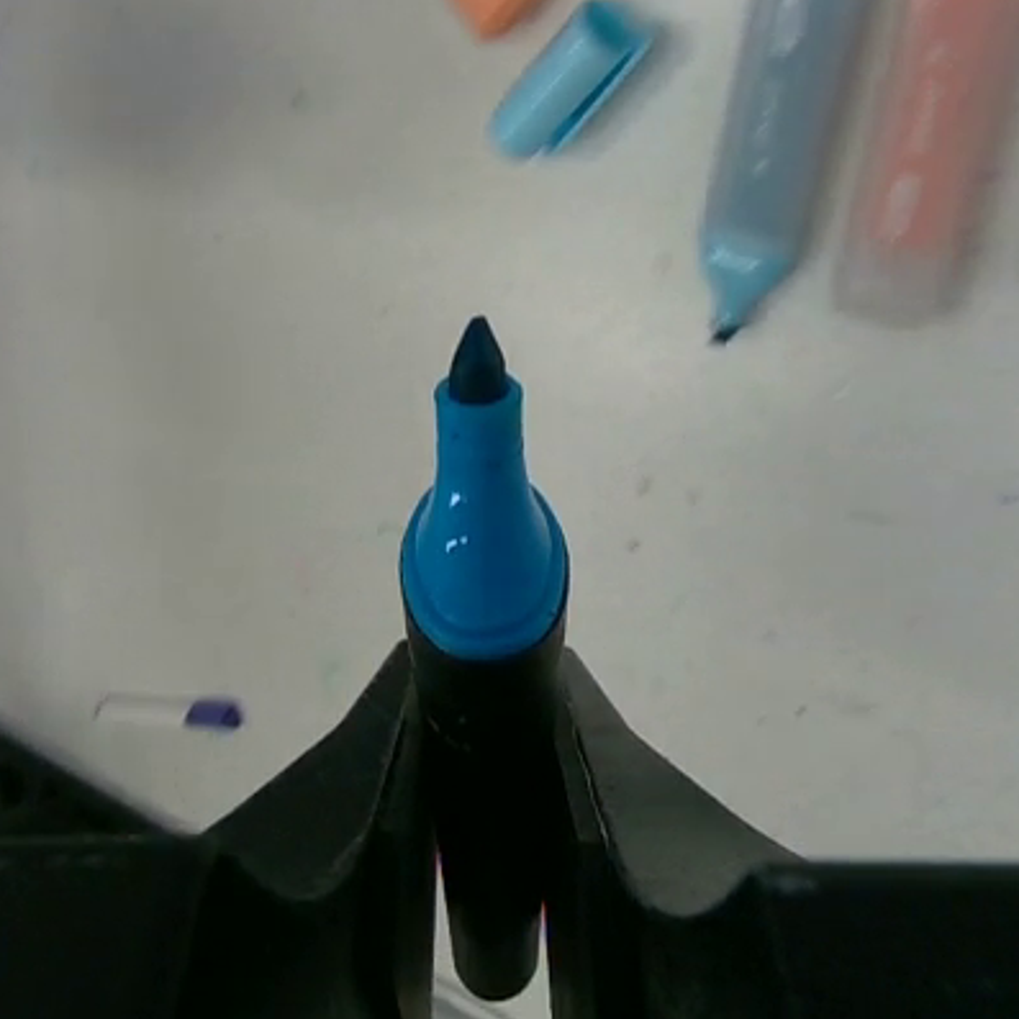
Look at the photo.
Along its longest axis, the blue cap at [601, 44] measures forty-four millimetres.
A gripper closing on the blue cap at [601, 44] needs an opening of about eighteen millimetres.
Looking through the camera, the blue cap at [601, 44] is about two hundred twenty-nine millimetres away.
